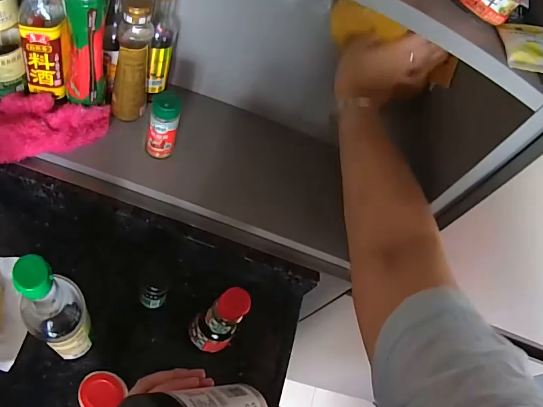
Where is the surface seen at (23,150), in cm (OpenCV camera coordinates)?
(-32.9, -8.1, 48.1)

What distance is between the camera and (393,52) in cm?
45.7

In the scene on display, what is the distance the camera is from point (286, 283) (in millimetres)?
555

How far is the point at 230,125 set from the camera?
0.625m

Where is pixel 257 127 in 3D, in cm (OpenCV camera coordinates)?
(-2.1, -12.0, 64.2)

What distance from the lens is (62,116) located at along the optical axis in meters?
0.490

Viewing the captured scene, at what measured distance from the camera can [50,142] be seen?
48.1 cm

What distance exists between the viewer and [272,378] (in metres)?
0.532

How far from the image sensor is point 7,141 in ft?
1.572

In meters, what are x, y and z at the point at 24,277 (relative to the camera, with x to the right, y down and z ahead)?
(-0.184, 0.052, 0.266)

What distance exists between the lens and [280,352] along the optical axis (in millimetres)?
547

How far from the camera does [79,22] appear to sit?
0.387 metres
